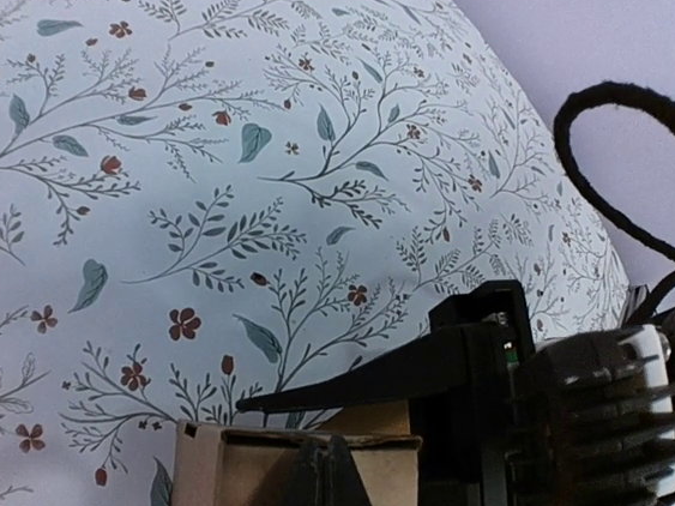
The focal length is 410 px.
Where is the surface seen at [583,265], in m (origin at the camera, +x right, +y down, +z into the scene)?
(0.292, 0.016, 0.428)

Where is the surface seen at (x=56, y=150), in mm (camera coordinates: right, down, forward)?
(-149, -54, 177)

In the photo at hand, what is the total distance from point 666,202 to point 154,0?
2.183ft

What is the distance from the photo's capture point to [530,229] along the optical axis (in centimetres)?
38.2

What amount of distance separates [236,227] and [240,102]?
0.090m

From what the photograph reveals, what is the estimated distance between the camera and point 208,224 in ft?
0.692

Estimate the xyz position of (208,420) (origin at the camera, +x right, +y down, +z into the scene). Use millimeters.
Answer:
(-61, 80, 177)

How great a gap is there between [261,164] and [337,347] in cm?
11.7

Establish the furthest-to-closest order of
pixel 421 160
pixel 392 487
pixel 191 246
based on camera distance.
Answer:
1. pixel 421 160
2. pixel 191 246
3. pixel 392 487

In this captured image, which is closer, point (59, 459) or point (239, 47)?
point (59, 459)

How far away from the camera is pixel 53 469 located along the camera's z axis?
0.429 ft

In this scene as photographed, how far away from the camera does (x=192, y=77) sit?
23.7 cm

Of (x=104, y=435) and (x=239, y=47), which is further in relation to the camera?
(x=239, y=47)

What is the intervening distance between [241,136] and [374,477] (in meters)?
0.206

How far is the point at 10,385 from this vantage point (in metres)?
0.133

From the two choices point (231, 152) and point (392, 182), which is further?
point (392, 182)

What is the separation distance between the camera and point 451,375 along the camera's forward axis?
4.72 inches

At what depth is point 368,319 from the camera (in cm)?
24.4

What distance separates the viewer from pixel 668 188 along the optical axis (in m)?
0.454

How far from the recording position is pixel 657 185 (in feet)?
1.527

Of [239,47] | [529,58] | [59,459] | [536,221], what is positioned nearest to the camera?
[59,459]

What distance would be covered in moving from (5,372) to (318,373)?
0.158m

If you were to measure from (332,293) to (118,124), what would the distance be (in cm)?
15.9
